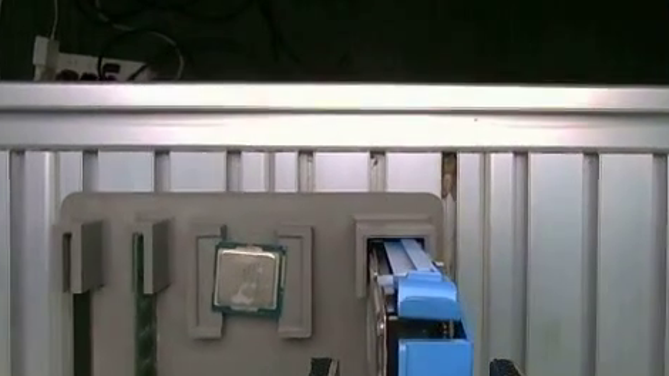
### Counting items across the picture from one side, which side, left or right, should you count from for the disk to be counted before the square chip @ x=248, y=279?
right

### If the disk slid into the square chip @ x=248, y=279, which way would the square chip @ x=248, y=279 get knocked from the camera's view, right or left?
left

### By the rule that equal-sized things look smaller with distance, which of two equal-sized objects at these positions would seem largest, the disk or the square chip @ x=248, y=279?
the disk

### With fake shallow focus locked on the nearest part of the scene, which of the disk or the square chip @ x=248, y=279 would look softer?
the square chip

